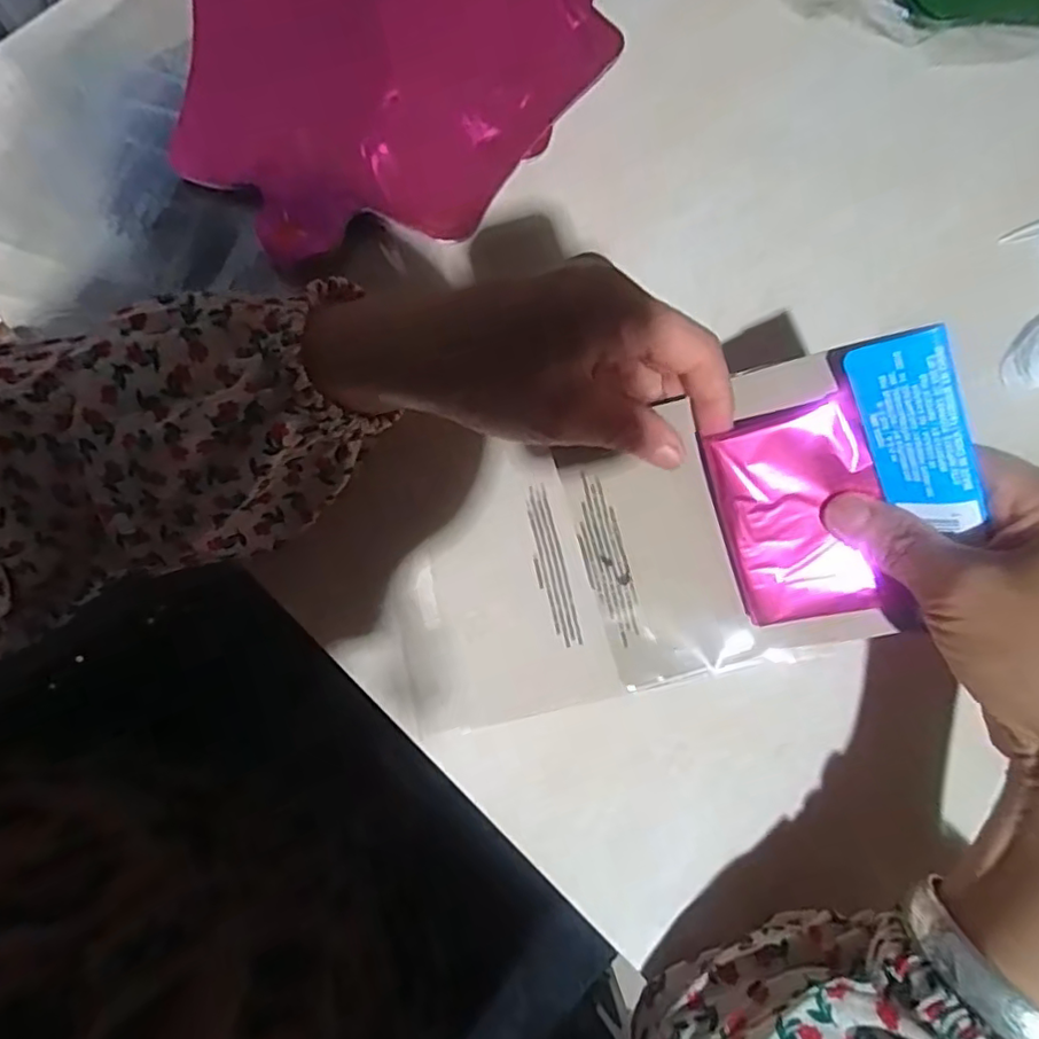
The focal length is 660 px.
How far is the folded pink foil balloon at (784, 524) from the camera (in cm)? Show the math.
Opposite edges: (777, 411), (835, 615)
Actual size ≈ 8.1 cm
Size in pixels = sqrt((835 - 777)^2 + (615 - 411)^2) = 212 px
Distance from the camera = focal length * actual size / size in pixels = 660 * 8.1 / 212 = 25.2 cm
